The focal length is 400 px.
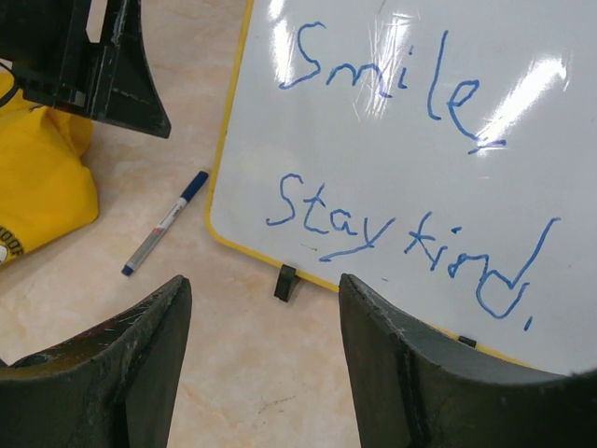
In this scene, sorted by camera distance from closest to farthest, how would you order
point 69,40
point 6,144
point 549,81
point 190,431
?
point 69,40 < point 549,81 < point 190,431 < point 6,144

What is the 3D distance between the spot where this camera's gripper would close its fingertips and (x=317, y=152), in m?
0.199

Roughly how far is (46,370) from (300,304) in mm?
325

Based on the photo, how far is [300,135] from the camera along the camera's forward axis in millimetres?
329

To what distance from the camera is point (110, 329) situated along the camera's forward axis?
88mm

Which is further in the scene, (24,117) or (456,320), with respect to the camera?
(24,117)

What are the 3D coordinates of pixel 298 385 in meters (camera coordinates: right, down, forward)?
(-0.001, 0.135, 0.338)

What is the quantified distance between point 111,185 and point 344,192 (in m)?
0.276

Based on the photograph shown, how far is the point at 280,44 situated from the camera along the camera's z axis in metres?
0.314

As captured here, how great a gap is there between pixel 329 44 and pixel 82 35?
0.561ft

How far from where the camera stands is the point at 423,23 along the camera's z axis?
281 millimetres

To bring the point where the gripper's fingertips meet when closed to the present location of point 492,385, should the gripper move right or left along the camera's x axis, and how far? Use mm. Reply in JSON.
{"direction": "right", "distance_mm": 35}

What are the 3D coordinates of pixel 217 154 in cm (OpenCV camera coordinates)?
(-7.2, -6.2, 35.7)

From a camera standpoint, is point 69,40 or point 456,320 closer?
point 69,40

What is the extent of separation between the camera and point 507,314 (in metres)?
0.316

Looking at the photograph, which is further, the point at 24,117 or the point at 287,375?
the point at 24,117

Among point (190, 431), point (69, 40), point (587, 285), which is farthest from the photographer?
point (190, 431)

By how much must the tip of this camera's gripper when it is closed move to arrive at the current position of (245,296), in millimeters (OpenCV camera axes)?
(-38, 47, 231)

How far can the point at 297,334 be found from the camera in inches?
14.21

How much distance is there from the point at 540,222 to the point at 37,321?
42.7cm

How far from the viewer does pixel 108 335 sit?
3.31 inches

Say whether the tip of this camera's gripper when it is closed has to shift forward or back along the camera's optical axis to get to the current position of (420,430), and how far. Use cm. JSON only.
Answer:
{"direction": "back", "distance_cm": 7.9}

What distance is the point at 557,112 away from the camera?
27.1cm

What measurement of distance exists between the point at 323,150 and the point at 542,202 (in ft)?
0.528

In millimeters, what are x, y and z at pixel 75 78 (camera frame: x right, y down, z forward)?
(-147, -95, 256)

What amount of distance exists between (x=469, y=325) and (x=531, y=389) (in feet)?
1.026

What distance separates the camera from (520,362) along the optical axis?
0.323m
